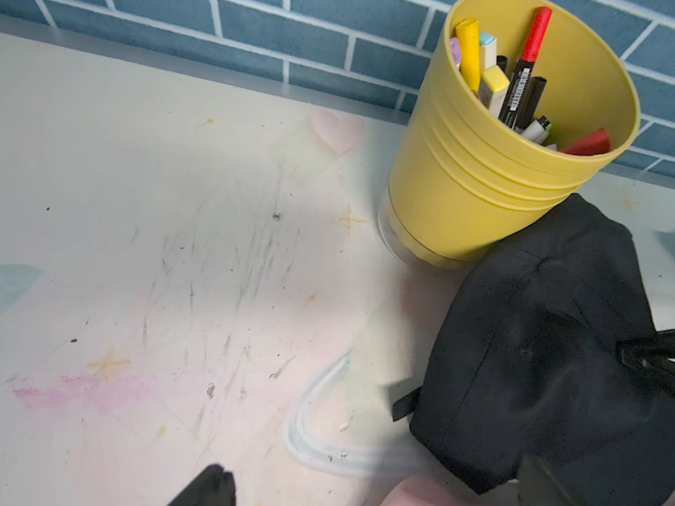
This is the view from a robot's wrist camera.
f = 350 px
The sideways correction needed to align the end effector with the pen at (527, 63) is 10 centimetres right.
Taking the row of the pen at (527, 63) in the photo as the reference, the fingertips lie below it.
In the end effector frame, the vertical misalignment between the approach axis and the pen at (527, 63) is 10 centimetres up.
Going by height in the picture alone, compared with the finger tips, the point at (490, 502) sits lower.
